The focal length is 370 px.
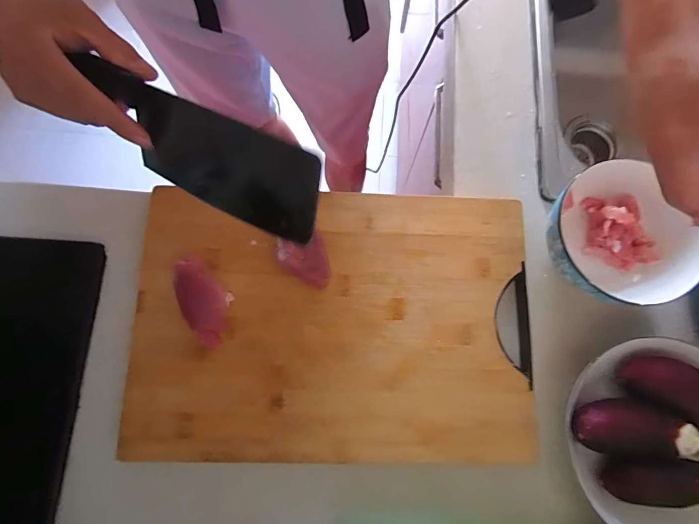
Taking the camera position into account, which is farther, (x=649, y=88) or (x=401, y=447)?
(x=401, y=447)

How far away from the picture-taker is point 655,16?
21.9cm

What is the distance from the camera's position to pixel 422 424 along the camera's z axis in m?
0.32

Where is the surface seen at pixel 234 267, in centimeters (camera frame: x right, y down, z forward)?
(-11.3, 0.7, 36.0)

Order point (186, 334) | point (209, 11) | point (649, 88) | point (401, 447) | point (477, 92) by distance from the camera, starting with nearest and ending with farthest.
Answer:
point (649, 88) < point (401, 447) < point (186, 334) < point (477, 92) < point (209, 11)

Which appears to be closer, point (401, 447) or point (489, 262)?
point (401, 447)

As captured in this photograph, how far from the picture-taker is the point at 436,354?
13.57 inches

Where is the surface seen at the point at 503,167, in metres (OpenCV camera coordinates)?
(0.172, -0.104, 0.409)

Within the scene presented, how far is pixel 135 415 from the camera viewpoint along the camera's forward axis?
325mm

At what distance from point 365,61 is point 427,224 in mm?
343

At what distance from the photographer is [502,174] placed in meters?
0.41

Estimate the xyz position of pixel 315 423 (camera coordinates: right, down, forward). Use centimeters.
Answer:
(-3.1, 14.7, 32.5)

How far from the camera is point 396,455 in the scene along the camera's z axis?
1.036 feet

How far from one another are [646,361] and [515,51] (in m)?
0.37

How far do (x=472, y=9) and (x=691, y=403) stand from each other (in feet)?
1.58

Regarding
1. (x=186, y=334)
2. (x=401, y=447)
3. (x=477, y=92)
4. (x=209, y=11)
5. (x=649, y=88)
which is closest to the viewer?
(x=649, y=88)

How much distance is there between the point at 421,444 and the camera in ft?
1.04

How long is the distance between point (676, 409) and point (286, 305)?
364 mm

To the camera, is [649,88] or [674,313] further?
[674,313]

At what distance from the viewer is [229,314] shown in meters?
0.34

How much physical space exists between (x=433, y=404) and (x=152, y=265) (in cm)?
30.1

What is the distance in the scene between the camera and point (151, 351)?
1.121ft

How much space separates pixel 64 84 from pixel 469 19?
429mm
